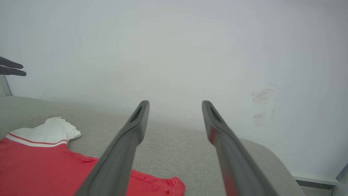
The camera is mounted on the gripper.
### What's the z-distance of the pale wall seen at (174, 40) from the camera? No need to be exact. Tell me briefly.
The camera is 51 centimeters from the pale wall seen at (174, 40).

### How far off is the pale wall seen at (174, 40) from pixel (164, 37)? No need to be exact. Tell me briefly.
Looks like 4 centimeters.

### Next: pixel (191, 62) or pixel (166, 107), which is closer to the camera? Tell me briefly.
It's pixel (191, 62).

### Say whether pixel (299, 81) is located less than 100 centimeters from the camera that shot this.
yes

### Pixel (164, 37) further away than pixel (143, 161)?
yes

